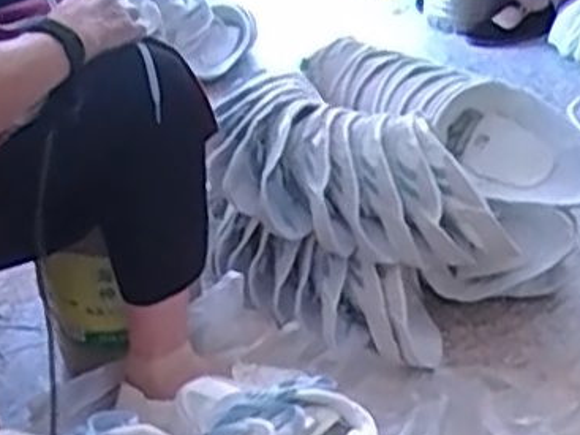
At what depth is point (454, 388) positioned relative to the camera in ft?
3.974

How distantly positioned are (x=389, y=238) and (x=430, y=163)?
0.376 feet

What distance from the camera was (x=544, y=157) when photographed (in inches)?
53.60

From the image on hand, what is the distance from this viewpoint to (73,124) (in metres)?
0.988

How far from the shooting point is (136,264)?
115.6 cm

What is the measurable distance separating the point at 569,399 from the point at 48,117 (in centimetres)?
71.8

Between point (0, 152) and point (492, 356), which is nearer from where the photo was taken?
point (0, 152)

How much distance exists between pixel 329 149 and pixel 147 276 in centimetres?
31.2

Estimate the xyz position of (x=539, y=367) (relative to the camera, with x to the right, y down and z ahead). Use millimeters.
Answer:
(331, 199, 1312)

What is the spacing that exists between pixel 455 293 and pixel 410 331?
133 millimetres

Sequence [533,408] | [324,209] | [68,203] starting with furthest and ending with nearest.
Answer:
[324,209] → [533,408] → [68,203]

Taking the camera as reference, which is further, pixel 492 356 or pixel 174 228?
pixel 492 356

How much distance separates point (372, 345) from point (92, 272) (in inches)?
16.28

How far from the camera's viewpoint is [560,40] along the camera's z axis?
2300 millimetres

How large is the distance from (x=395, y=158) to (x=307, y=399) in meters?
0.508

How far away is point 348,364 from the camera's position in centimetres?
128.9

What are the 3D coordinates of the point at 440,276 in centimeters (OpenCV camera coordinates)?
(20.8, 8.1, 136.2)

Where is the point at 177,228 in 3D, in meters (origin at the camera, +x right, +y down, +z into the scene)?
(-0.134, 0.013, 1.148)

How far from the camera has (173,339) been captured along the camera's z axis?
1.145m

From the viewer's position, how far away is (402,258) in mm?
1302

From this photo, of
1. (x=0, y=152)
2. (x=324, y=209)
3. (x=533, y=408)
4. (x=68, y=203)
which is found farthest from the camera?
(x=324, y=209)

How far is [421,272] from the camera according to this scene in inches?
52.96

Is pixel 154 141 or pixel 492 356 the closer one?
pixel 154 141
